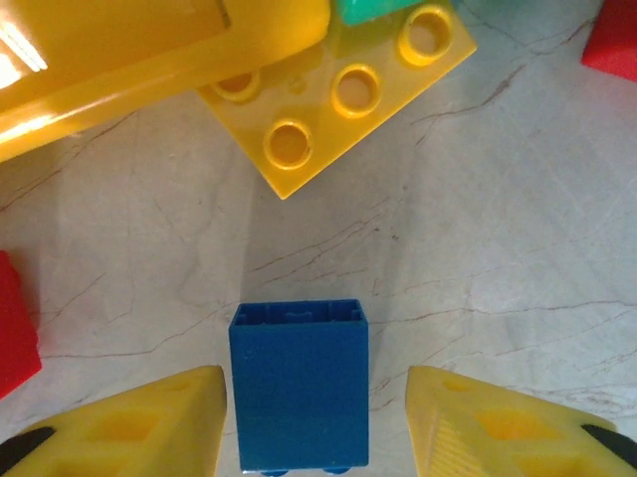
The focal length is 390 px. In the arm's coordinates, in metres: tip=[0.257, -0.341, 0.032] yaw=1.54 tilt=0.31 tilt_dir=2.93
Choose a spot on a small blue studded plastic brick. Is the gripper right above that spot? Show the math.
Small blue studded plastic brick: at (299, 368)
Where the gripper would land: (316, 387)
Gap right in the image ≈ -0.004 m
Gap up in the image ≈ 0.007 m
Image right, in the arm's axes = (cos(yaw), sin(yaw)) = (cos(1.54), sin(1.54)) = (0.031, 1.000)
Image up, in the arm's axes = (-sin(yaw), cos(yaw)) = (-1.000, 0.031)
Move = gap right · image right + gap up · image up = -0.004 · (0.031, 1.000) + 0.007 · (-1.000, 0.031) = (-0.007, -0.004) m
Goal = tip + move = (0.257, -0.341) + (-0.007, -0.004) = (0.250, -0.345) m
Distance to move = √((-0.007)² + (-0.004)²) = 0.008 m
Lined up (within 0.02 m)? 0.008 < 0.02, so yes
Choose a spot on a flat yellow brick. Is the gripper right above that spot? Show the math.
Flat yellow brick: at (338, 99)
Where the gripper would land: (316, 387)
Gap right in the image ≈ 0.003 m
Gap up in the image ≈ 0.063 m
Image right, in the arm's axes = (cos(yaw), sin(yaw)) = (cos(1.54), sin(1.54)) = (0.031, 1.000)
Image up, in the arm's axes = (-sin(yaw), cos(yaw)) = (-1.000, 0.031)
Move = gap right · image right + gap up · image up = 0.003 · (0.031, 1.000) + 0.063 · (-1.000, 0.031) = (-0.063, 0.005) m
Goal = tip + move = (0.257, -0.341) + (-0.063, 0.005) = (0.194, -0.336) m
Distance to move = √((-0.063)² + 0.005²) = 0.063 m
Lined up (within 0.02 m)? 0.063 ≥ 0.02, so no
